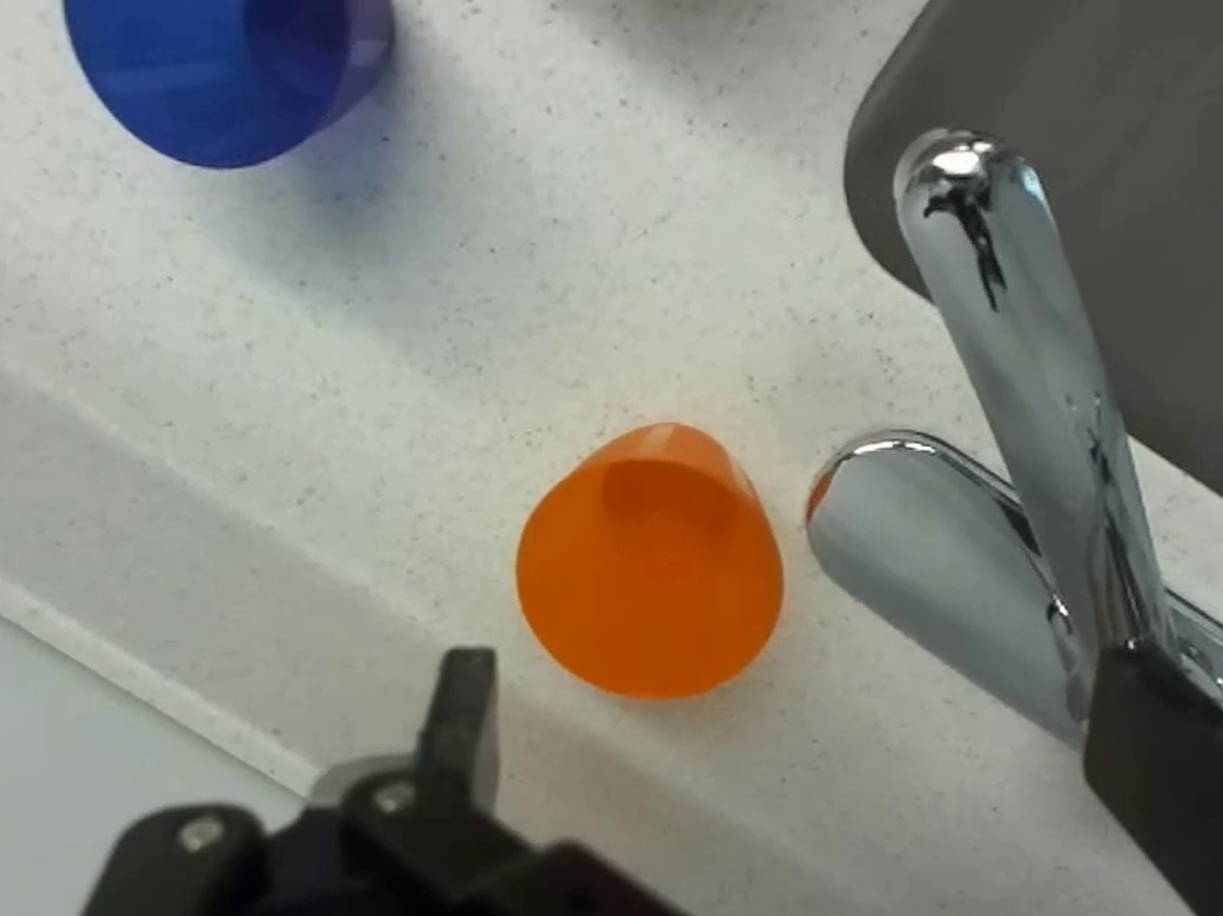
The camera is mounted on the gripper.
estimated 3D distance, the orange cup at pixel (x=652, y=578) to the spout at pixel (x=1031, y=346) (cm) ... 17.5
the orange cup at pixel (x=652, y=578)_width (cm) ... 8.0
which nearer the orange cup at pixel (x=652, y=578) or the spout at pixel (x=1031, y=346) ... spout
